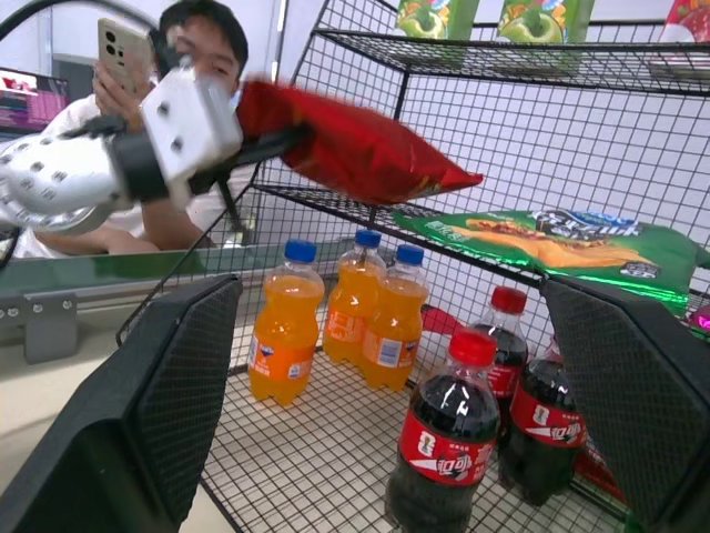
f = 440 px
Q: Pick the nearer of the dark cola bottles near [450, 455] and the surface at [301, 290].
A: The dark cola bottles near [450, 455]
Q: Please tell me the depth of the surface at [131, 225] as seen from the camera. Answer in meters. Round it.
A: Approx. 0.93 meters
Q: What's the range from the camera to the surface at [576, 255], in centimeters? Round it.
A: Approx. 24 centimeters
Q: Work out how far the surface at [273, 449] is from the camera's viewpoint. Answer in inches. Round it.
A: Approx. 14 inches
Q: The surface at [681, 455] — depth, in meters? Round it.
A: Approx. 0.06 meters
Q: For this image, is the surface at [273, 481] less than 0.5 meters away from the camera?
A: Yes
